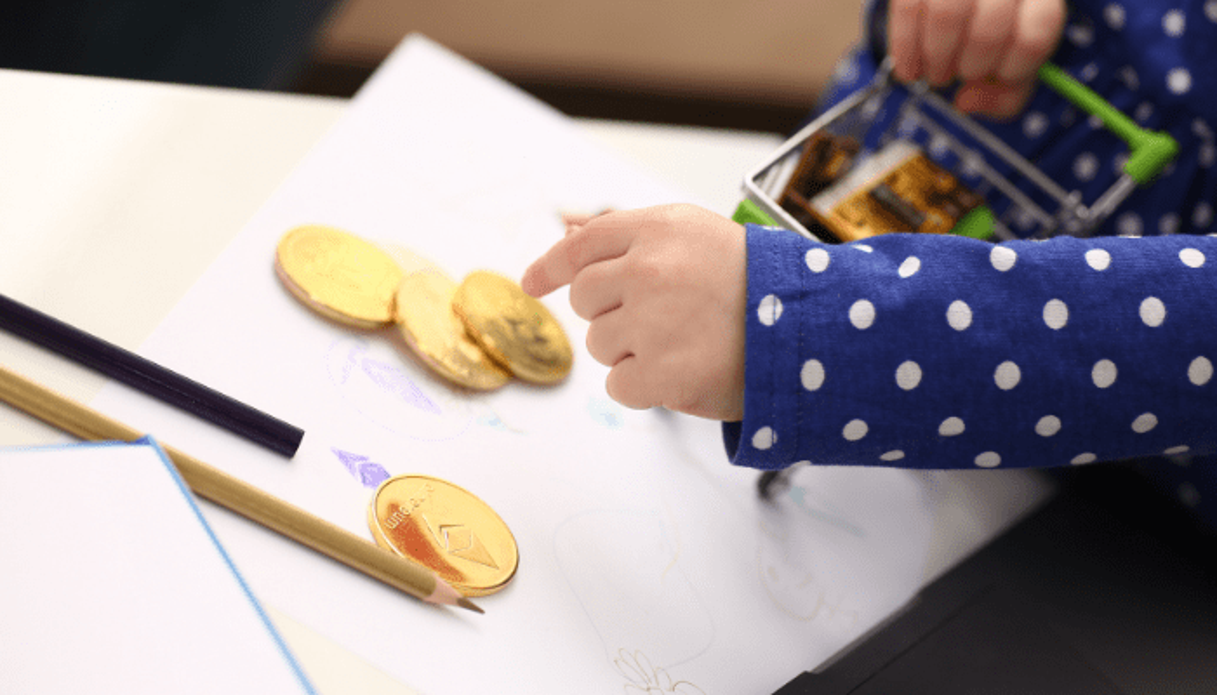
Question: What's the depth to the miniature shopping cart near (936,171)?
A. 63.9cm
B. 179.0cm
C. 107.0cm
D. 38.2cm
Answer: D.

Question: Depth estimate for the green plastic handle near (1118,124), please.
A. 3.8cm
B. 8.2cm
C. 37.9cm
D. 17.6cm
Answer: C.

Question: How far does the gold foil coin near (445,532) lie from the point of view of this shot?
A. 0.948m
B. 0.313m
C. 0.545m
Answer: B.

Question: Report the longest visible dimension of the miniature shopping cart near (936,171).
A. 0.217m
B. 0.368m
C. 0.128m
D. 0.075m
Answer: C.

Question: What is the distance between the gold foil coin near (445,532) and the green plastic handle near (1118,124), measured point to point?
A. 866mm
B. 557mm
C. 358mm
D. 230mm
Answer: D.

